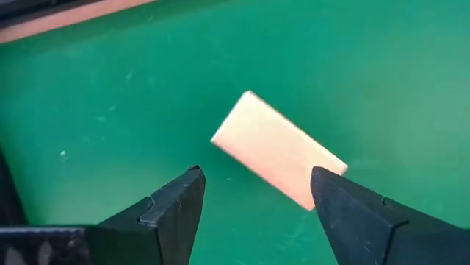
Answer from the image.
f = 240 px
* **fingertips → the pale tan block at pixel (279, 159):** 0.020 m
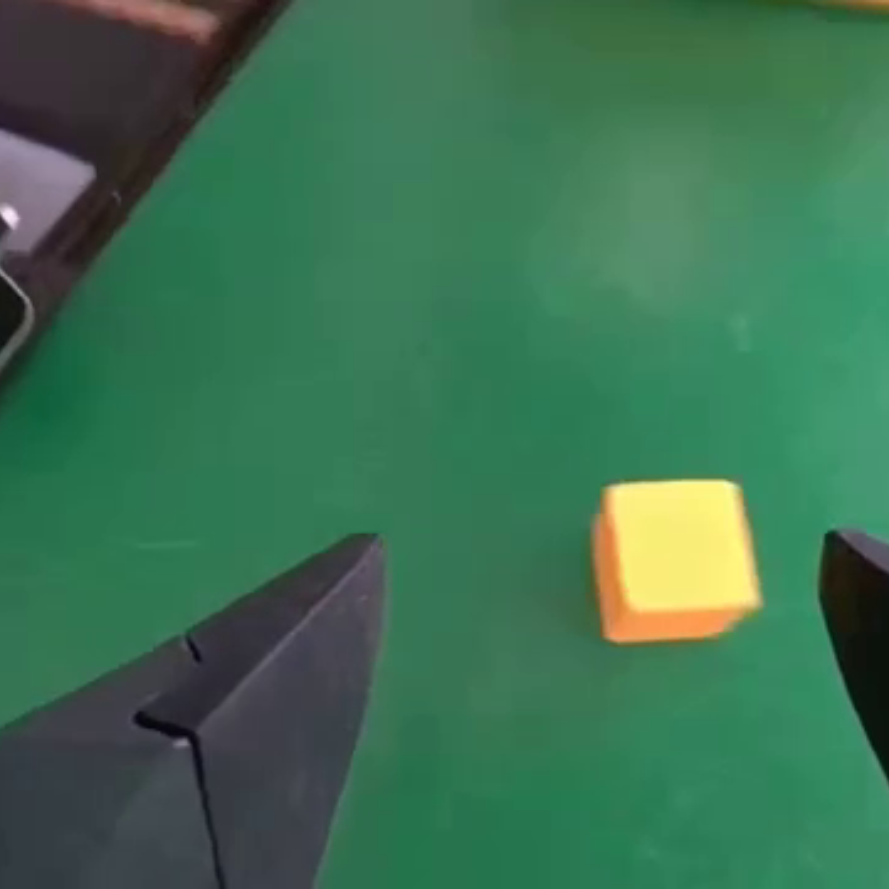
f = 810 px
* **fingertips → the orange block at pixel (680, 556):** 0.070 m
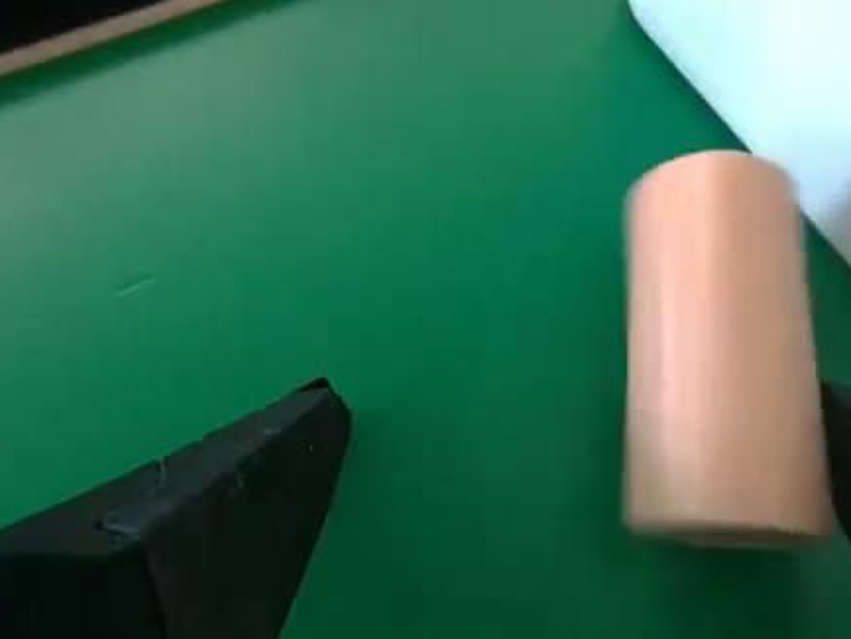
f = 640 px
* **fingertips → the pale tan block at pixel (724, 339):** 0.029 m
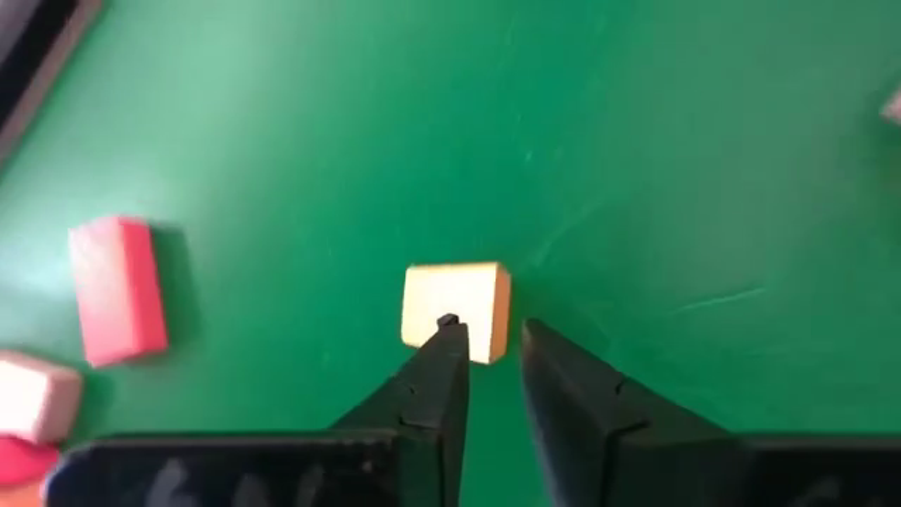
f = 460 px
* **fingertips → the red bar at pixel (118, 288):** 0.195 m
